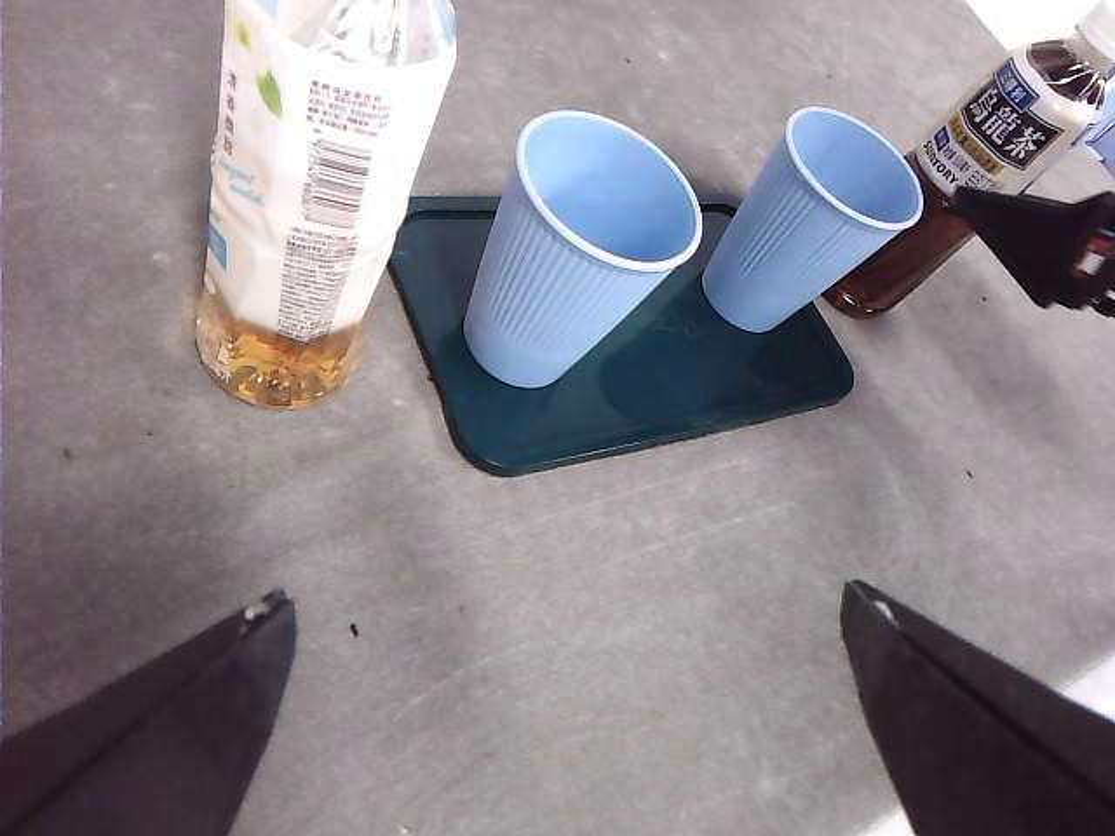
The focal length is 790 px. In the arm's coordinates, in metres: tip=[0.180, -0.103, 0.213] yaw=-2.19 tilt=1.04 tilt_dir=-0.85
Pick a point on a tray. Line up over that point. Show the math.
Tray: pixel (682, 373)
Going straight down, the gripper lands at: (367, 830)
Gap right in the picture ~ 0.136 m
Gap up in the picture ~ 0.232 m
Picture right, in the arm's axes = (cos(yaw), sin(yaw)) = (cos(-2.19), sin(-2.19)) = (-0.580, -0.814)
Picture up, in the arm's axes = (-sin(yaw), cos(yaw)) = (0.814, -0.580)
Move = gap right * picture right + gap up * picture up = 0.136 * (-0.580, -0.814) + 0.232 * (0.814, -0.580) = (0.110, -0.245) m
Target = tip + move = (0.180, -0.103) + (0.110, -0.245) = (0.290, -0.348) m
Length of the move = sqrt(0.110**2 + (-0.245)**2) = 0.269 m
Lined up already (within 0.02 m)? 0.269 >= 0.02, so no
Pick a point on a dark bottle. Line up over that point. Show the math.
Dark bottle: pixel (1000, 115)
Going straight down, the gripper lands at: (367, 830)
Gap right in the picture ~ 0.248 m
Gap up in the picture ~ 0.317 m
Picture right, in the arm's axes = (cos(yaw), sin(yaw)) = (cos(-2.19), sin(-2.19)) = (-0.580, -0.814)
Picture up, in the arm's axes = (-sin(yaw), cos(yaw)) = (0.814, -0.580)
Move = gap right * picture right + gap up * picture up = 0.248 * (-0.580, -0.814) + 0.317 * (0.814, -0.580) = (0.114, -0.386) m
Target = tip + move = (0.180, -0.103) + (0.114, -0.386) = (0.294, -0.489) m
Length of the move = sqrt(0.114**2 + (-0.386)**2) = 0.402 m
Lined up already (within 0.02 m)? 0.402 >= 0.02, so no
